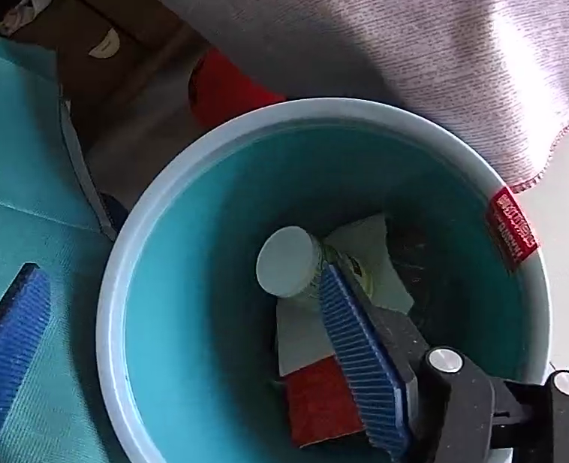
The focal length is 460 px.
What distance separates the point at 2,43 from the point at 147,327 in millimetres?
395

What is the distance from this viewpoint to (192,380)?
30.2 centimetres

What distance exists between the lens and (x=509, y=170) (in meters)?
0.204

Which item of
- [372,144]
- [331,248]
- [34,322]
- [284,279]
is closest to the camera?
[34,322]

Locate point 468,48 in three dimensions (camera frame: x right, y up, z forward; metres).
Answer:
(0.085, 0.076, 0.183)

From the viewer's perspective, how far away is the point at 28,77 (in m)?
0.440

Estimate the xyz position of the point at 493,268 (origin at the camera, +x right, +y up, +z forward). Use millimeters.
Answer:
(109, -23, 223)

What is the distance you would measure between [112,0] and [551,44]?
1.622 ft

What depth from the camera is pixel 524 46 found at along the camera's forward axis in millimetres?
184

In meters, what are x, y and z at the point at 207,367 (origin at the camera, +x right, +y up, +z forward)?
(-0.052, -0.101, 0.325)

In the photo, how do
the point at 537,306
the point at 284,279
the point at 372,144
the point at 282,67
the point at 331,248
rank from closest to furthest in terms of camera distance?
the point at 537,306 → the point at 372,144 → the point at 282,67 → the point at 284,279 → the point at 331,248

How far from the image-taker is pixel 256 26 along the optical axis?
0.822 feet

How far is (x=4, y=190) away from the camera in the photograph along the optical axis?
12.44 inches

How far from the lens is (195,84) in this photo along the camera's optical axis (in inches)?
23.96

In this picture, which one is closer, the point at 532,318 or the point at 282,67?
the point at 532,318

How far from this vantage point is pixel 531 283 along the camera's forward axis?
0.176 meters

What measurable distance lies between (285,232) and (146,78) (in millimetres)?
427

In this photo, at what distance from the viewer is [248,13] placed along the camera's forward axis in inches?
9.66

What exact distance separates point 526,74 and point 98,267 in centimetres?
32.1

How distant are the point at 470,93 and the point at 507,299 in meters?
0.096

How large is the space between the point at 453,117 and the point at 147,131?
0.658m

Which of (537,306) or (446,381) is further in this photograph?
(537,306)

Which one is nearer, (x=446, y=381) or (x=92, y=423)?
(x=446, y=381)
